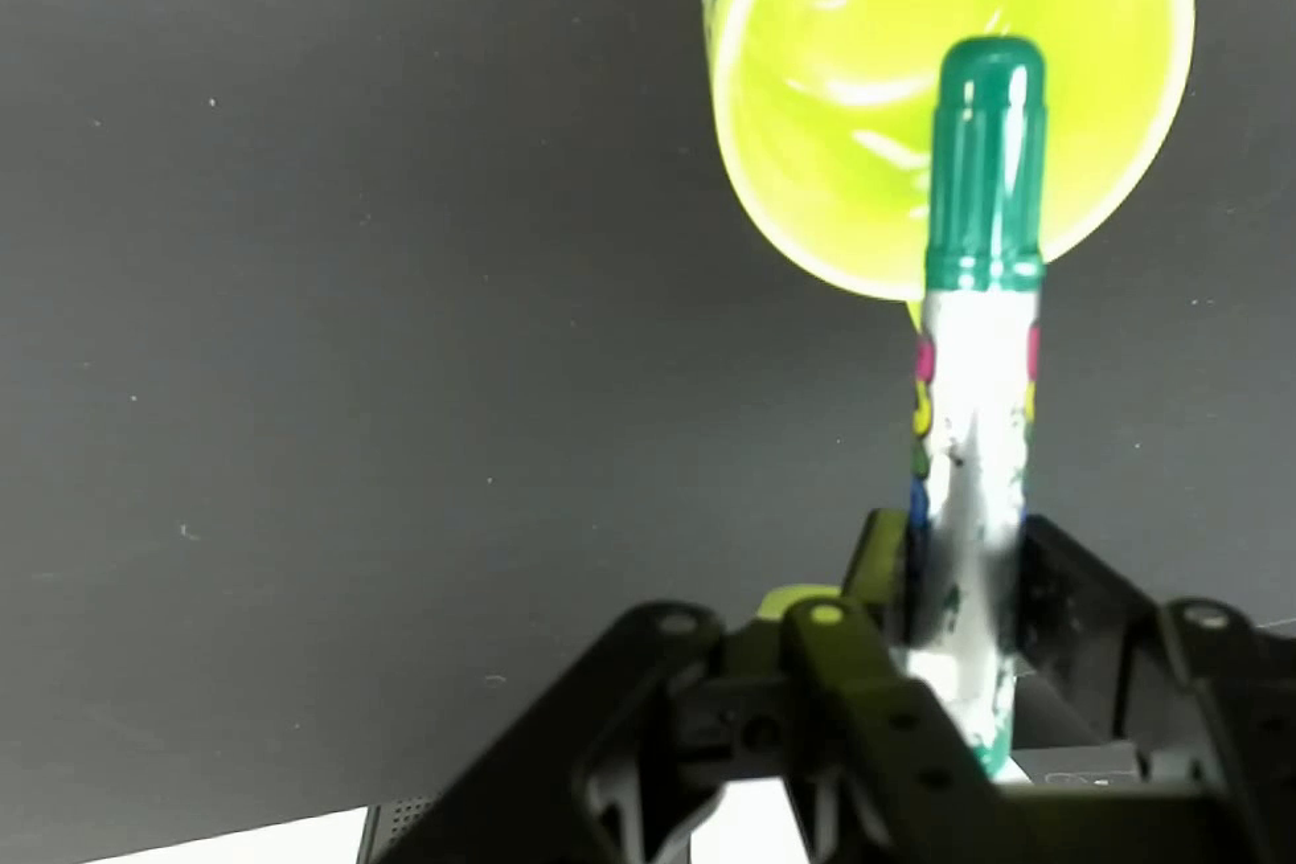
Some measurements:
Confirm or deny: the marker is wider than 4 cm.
No
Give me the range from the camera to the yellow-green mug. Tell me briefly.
25.2 cm.
